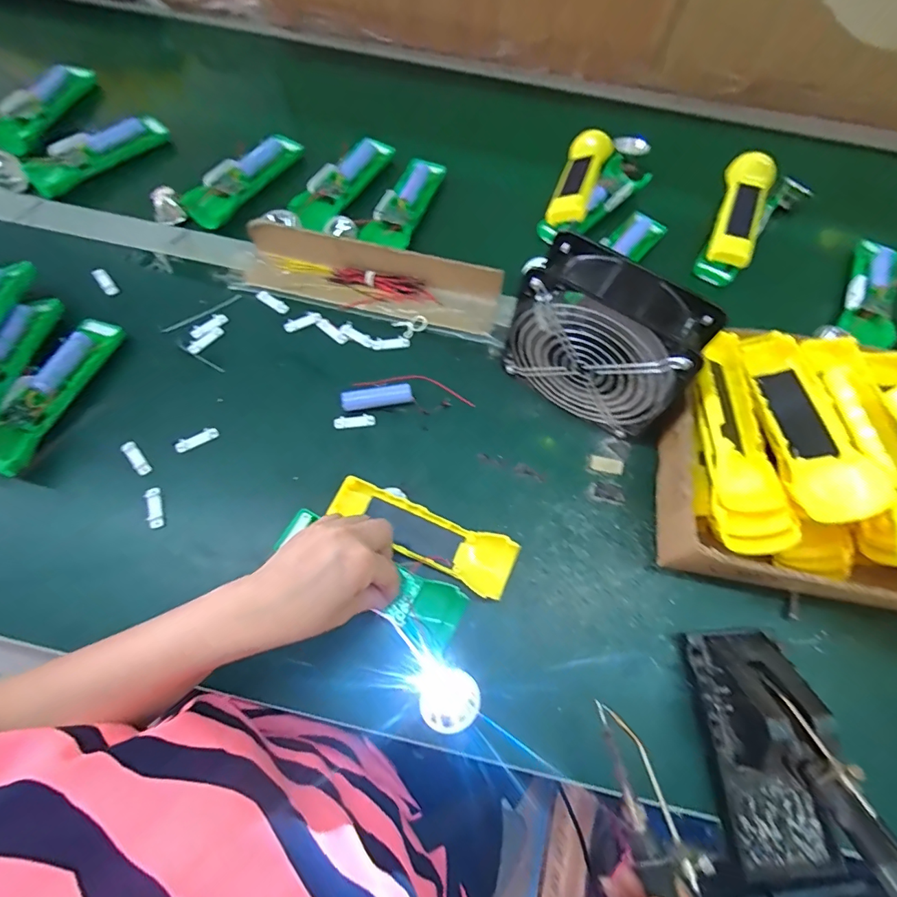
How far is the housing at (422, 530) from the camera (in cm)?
41.7
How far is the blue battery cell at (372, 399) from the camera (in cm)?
46.7
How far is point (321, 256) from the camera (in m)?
0.488
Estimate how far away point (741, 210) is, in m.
0.559
